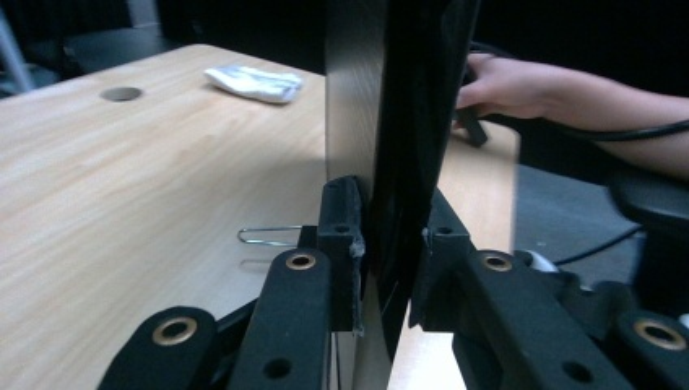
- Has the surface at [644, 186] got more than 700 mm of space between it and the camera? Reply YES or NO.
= NO
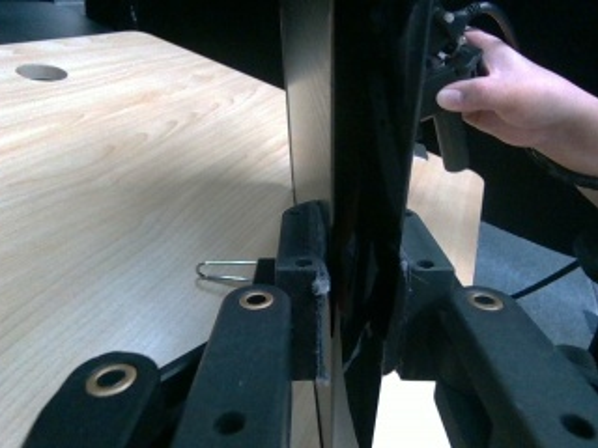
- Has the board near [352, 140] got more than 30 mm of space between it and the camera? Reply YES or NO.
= YES
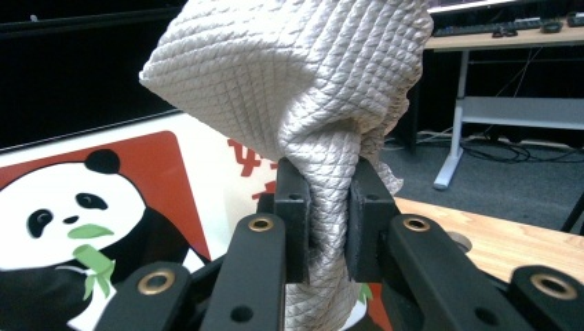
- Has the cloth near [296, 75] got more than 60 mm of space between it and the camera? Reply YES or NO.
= YES
